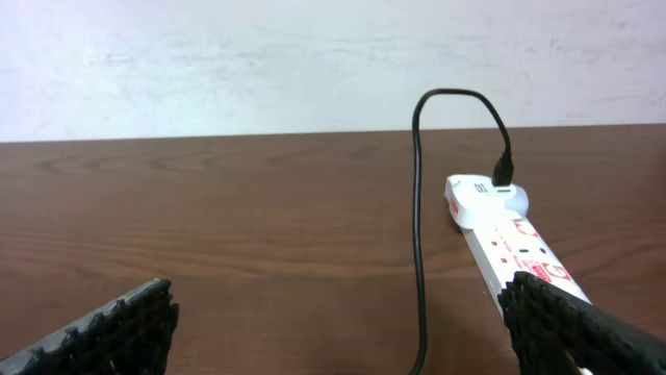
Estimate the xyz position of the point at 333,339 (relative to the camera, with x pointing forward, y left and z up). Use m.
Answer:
(0.266, -0.003, -0.121)

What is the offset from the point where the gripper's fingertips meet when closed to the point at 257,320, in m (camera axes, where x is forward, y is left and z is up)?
(0.191, 0.061, -0.079)

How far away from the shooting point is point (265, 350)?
26.2 centimetres

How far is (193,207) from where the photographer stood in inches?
17.14

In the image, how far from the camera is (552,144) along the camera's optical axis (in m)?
0.525

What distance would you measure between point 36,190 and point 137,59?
0.850 feet

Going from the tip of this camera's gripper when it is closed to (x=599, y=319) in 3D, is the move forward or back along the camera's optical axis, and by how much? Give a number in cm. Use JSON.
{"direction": "back", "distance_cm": 2.9}

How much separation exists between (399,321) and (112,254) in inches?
12.26

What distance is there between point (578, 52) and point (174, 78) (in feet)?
2.204

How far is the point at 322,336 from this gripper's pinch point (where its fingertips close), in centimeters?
19.4

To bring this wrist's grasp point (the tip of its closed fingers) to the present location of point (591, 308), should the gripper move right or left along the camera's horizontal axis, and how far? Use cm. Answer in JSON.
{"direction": "right", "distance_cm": 5.5}

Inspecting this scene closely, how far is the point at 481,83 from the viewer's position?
0.568 metres

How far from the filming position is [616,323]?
6.4 centimetres

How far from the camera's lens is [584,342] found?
0.211 feet

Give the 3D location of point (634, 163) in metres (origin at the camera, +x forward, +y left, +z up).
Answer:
(0.464, -0.423, 0.032)

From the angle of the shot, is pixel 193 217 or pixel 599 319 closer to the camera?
pixel 599 319

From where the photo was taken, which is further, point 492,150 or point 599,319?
point 492,150

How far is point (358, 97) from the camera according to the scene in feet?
1.935

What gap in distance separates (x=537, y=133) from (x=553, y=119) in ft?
0.211

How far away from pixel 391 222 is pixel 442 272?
8.6 cm

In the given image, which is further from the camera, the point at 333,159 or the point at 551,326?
the point at 333,159

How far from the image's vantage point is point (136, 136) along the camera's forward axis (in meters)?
0.654

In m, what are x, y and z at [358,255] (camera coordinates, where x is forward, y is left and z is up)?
(0.344, -0.029, -0.071)

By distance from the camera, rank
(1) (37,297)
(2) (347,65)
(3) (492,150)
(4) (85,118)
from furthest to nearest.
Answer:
1. (4) (85,118)
2. (2) (347,65)
3. (3) (492,150)
4. (1) (37,297)

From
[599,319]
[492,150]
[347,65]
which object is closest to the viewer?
[599,319]

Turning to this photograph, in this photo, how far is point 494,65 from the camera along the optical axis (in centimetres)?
55.1

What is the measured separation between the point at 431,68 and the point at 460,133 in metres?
0.121
